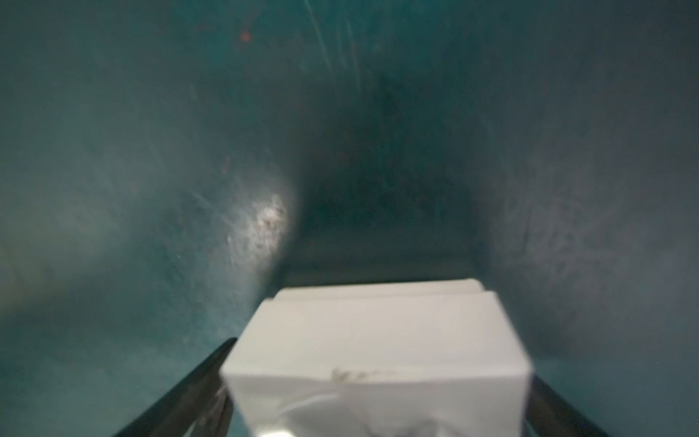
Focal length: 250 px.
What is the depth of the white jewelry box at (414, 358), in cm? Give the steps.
Physical size ≈ 8.0 cm
Edges: (227, 358), (529, 358)
Apparent size = 529 − 227 = 302 px
Distance from the camera = focal length × physical size / apparent size = 250 × 8.0 / 302 = 6.6 cm
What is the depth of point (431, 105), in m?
0.07
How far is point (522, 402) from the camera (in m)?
0.06
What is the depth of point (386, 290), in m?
0.09
